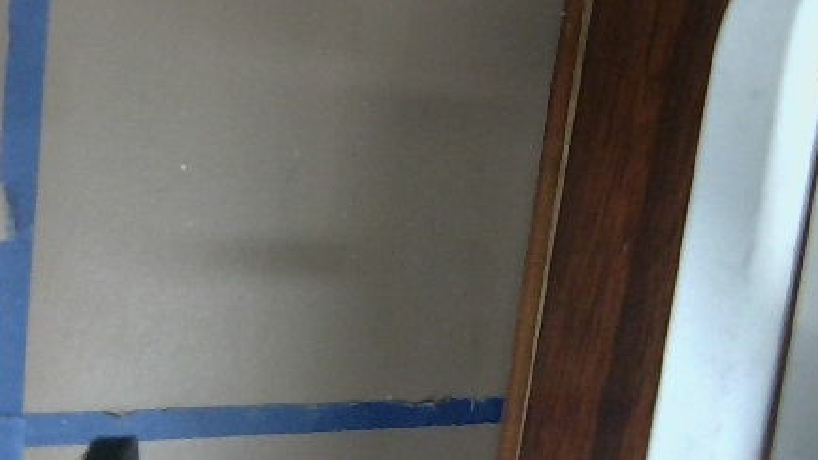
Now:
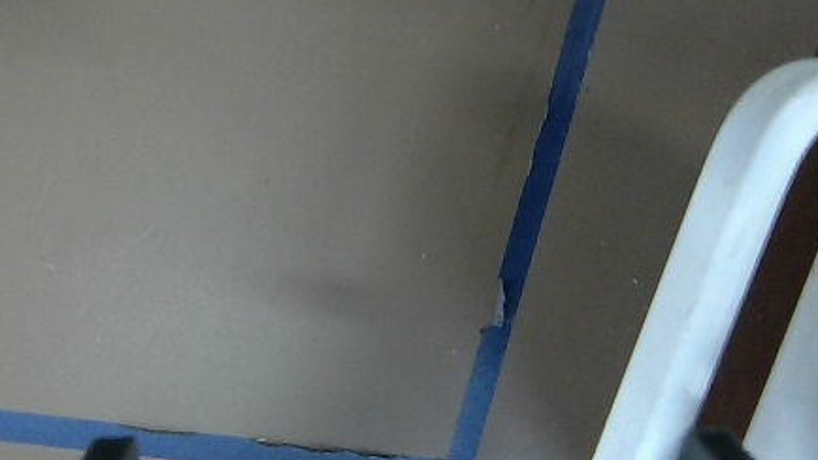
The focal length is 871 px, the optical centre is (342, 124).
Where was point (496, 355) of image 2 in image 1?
[20, 278]
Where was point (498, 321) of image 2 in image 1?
[8, 235]
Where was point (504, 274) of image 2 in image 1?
[5, 176]
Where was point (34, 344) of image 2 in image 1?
out of view
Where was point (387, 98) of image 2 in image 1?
out of view
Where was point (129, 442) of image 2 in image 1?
on the gripper
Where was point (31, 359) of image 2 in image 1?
out of view
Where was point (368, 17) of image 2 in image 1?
out of view
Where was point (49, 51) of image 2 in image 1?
out of view
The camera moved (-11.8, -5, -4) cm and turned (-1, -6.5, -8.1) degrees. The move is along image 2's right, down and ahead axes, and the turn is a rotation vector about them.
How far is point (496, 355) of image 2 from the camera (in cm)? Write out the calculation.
In image 1: (20, 278)
Lens distortion: small
With the camera's turn undone = (20, 278) rotated by (1, 6.5, 8.1) degrees = (112, 219)
Parallax in x = 112 - 496 = -384 px
Pixels from centre = 112 - 342 = -230 px
Depth = (focal length * move right - pixels from centre * move ahead) / parallax = (871 * (-11.8) - (-230) * (-4)) / (-384) = (-10277.8 - 920) / (-384) = -11197.8 / (-384) = 29.2 cm
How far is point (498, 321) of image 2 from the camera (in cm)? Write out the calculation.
In image 1: (8, 235)
Lens distortion: small
With the camera's turn undone = (8, 235) rotated by (1, 6.5, 8.1) degrees = (107, 176)
Parallax in x = 107 - 498 = -391 px
Pixels from centre = 107 - 342 = -235 px
Depth = (focal length * move right - pixels from centre * move ahead) / parallax = (871 * (-11.8) - (-235) * (-4)) / (-391) = (-10277.8 - 940) / (-391) = -11217.8 / (-391) = 28.7 cm
